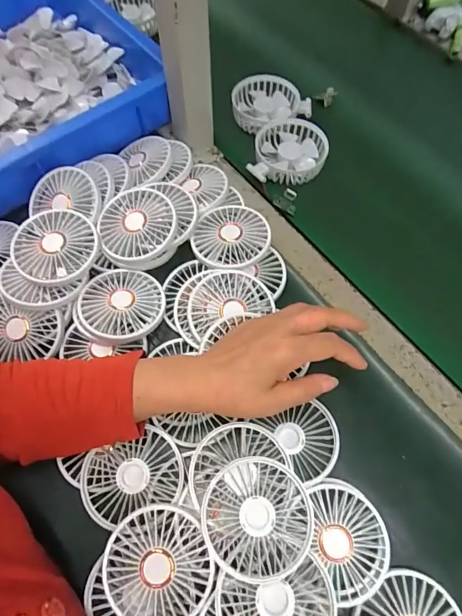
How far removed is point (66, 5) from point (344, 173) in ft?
1.59

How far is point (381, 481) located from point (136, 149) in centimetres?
47.0

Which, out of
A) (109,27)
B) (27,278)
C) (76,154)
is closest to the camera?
(27,278)

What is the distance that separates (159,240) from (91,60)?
31.7 cm

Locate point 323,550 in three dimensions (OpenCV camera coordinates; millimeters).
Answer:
(75, 201, 329)

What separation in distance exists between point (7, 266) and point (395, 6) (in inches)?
28.97

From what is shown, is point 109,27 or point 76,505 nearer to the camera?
point 76,505

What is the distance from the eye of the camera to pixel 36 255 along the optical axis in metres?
0.41

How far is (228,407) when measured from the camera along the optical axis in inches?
12.74

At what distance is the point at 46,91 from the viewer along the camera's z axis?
50.3 centimetres

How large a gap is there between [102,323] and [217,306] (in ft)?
0.39

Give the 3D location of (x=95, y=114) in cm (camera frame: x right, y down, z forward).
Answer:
(-15.5, -21.9, 45.9)

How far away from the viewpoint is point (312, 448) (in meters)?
0.38

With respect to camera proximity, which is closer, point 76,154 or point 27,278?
point 27,278

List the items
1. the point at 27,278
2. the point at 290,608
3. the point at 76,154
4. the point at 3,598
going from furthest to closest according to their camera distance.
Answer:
the point at 76,154
the point at 27,278
the point at 290,608
the point at 3,598

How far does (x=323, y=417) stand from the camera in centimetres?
39.0

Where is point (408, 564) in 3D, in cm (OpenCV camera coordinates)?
(15.0, 22.0, 34.0)

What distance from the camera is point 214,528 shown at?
1.058 ft

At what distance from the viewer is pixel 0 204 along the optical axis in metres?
0.46

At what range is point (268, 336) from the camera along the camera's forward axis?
33.0 centimetres

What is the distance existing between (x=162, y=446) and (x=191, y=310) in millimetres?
135

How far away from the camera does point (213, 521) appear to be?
32.5 cm

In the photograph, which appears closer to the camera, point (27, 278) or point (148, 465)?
point (148, 465)
